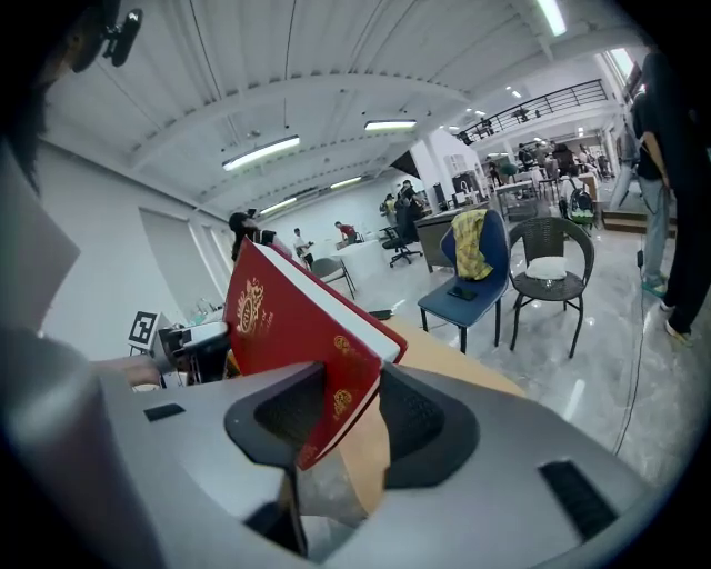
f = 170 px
(1) Which is further into the scene, point (430, 270) or the book at (298, 333)?
Solution: point (430, 270)
(2) Between the book at (298, 333) and point (430, 270), how far is it?
Solution: around 7.9 ft
(3) From the camera, how far is point (234, 143)?
Solution: around 5.8 ft
(4) In terms of depth, which comes first from the camera: point (409, 138) or point (469, 345)?
Solution: point (469, 345)
